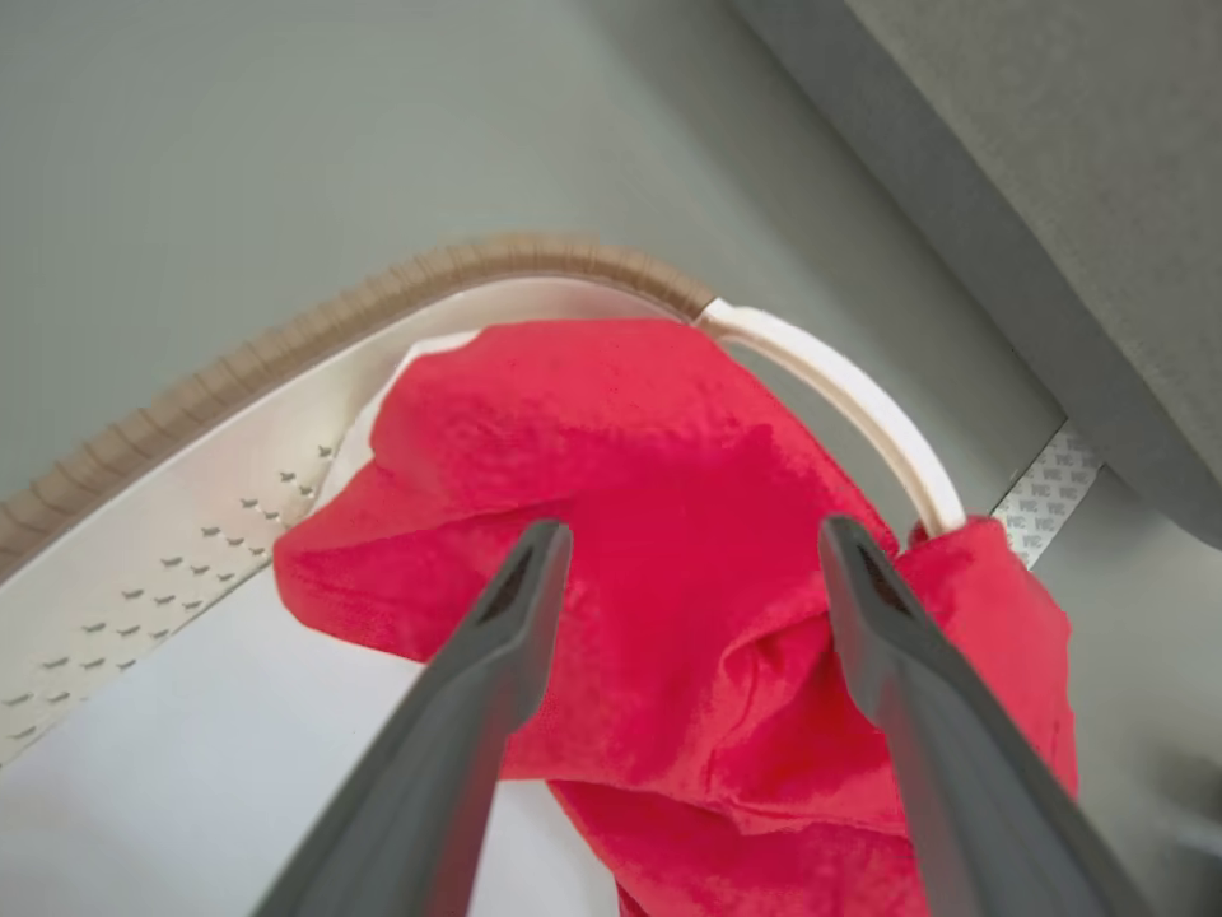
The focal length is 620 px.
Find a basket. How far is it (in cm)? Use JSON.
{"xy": [101, 558], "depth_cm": 15.3}
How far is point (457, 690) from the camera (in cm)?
7.2
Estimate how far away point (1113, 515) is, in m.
0.397
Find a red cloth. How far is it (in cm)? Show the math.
Location: (598, 424)
Opposite edges: (542, 777), (829, 458)
Apparent size = sqrt((829 - 542)^2 + (777 - 458)^2) = 429 px
Real size: about 10.6 cm
Distance = focal length * real size / apparent size = 620 * 10.6 / 429 = 15.3 cm
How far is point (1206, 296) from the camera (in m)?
0.242
